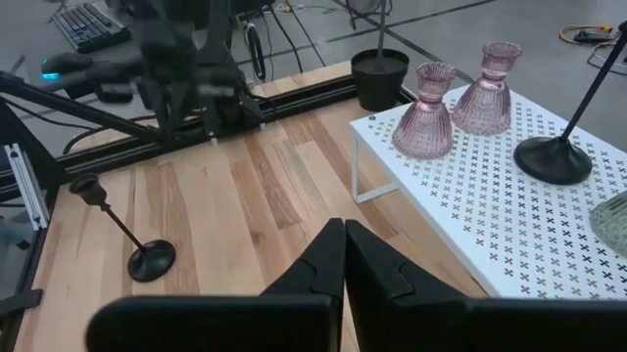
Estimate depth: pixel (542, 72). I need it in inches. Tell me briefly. Pixel (542, 72) lies at roughly 98.3 in from the camera.
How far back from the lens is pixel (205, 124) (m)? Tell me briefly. From where the picture was taken, pixel (205, 124) is about 0.673 m away.
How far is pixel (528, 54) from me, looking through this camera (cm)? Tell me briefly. The range from the camera to pixel (528, 54) is 273.4 cm.
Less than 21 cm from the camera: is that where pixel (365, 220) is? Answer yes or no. no
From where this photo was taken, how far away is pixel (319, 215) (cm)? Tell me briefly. From the viewpoint of this photo, pixel (319, 215) is 51.7 cm away.
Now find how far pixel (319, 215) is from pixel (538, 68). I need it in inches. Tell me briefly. Measured point to point, pixel (538, 68) and pixel (319, 215) are 112.7 in apart.
